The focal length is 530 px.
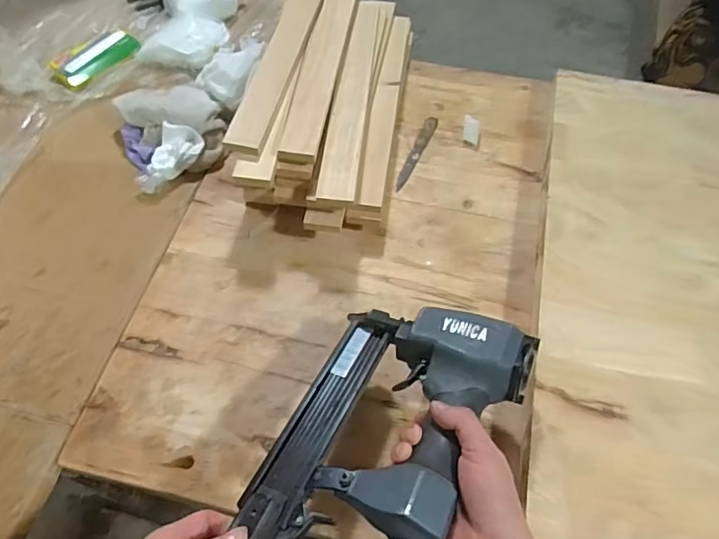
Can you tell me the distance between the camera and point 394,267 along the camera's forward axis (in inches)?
24.28

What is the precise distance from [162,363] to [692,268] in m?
0.578

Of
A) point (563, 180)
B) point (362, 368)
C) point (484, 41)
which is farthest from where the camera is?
point (484, 41)

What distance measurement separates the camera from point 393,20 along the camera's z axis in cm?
76.9

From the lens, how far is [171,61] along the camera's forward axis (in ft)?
2.594

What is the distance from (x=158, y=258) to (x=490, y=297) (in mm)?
388

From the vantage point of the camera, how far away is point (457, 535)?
36.8cm

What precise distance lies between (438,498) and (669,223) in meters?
0.444

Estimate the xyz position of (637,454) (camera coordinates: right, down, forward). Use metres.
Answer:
(0.249, 0.166, 0.477)

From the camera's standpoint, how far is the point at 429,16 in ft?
6.321

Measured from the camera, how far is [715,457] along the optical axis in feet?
1.562

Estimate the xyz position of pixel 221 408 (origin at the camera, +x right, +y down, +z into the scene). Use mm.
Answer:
(-137, 138, 530)

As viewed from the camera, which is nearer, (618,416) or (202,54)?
(618,416)

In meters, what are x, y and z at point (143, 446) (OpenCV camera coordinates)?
(-0.207, 0.169, 0.508)

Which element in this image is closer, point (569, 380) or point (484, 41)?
point (569, 380)

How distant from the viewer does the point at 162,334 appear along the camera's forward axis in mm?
570

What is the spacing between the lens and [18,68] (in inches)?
30.74

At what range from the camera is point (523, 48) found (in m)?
2.021

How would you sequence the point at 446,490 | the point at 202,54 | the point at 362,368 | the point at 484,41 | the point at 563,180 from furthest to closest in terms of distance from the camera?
the point at 484,41 > the point at 202,54 > the point at 563,180 > the point at 362,368 > the point at 446,490

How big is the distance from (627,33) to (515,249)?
1987 mm

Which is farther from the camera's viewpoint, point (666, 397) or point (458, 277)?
point (458, 277)

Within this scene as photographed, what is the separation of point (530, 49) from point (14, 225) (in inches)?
74.92

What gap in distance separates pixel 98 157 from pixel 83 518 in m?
0.944
